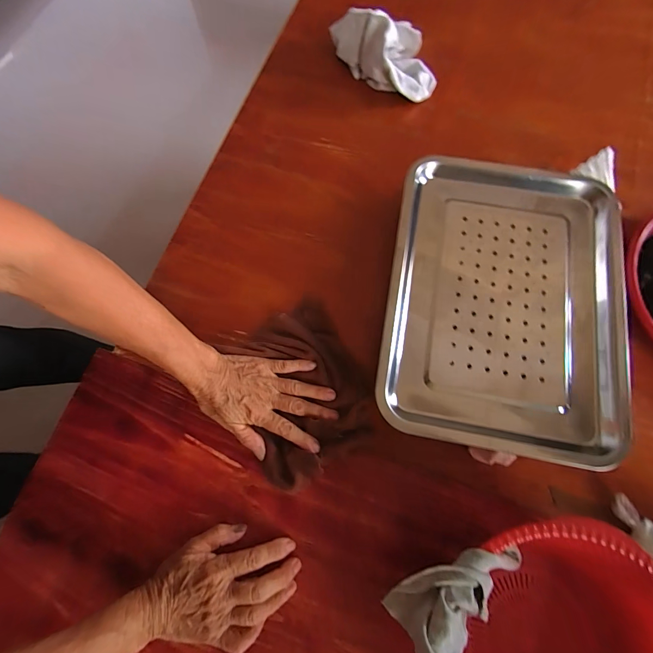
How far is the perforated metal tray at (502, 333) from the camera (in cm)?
42.5
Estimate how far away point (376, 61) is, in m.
0.490
